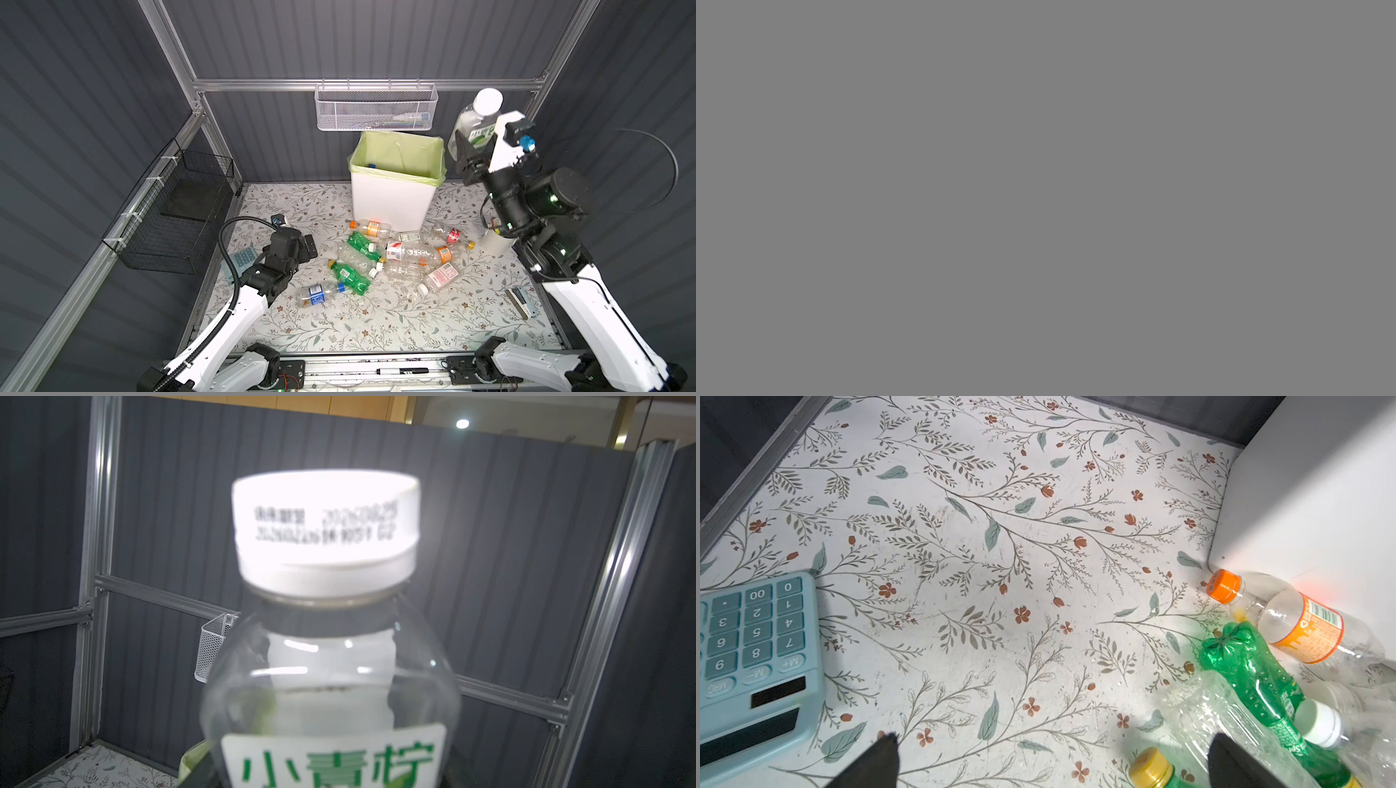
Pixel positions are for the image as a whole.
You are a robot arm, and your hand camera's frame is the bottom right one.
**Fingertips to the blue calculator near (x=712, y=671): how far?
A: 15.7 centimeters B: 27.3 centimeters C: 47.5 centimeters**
B

